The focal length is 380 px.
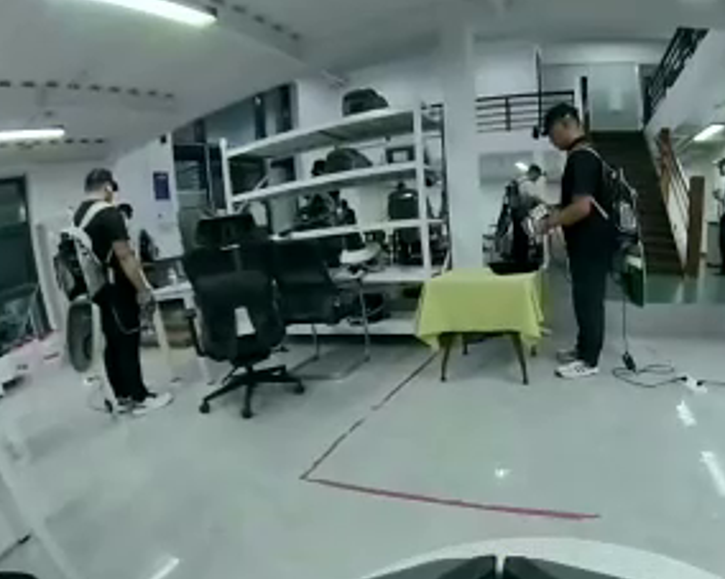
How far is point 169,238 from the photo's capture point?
7520 mm

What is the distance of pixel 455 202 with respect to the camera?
11.214ft

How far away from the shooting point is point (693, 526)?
0.769 meters

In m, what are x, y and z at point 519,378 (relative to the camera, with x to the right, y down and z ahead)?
(0.961, 0.546, 2.234)

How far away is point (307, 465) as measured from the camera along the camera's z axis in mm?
1753

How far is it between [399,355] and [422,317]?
2.625ft

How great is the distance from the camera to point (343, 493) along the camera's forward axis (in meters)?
1.491

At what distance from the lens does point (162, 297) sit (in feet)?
10.738

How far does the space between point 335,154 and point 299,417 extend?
7.513 ft

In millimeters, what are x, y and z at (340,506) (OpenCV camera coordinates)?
(-129, 832, 1413)

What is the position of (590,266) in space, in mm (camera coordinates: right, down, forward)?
(1280, -182, 1977)

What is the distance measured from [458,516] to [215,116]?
9.242 meters

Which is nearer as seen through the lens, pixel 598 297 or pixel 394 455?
pixel 394 455

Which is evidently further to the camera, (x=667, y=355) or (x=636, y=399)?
(x=667, y=355)

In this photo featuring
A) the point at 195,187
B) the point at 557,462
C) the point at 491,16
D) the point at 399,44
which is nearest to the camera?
the point at 557,462

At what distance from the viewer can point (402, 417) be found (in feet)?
6.719

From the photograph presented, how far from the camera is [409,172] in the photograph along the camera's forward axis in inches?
124.68

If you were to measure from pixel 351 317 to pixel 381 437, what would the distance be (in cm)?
174.5

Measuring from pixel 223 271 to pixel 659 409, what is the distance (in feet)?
8.281

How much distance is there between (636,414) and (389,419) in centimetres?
133.2

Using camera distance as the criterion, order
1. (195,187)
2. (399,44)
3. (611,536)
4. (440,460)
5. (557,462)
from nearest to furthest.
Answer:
(611,536)
(557,462)
(440,460)
(399,44)
(195,187)

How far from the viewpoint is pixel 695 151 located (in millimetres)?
4524

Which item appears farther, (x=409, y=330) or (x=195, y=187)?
(x=195, y=187)
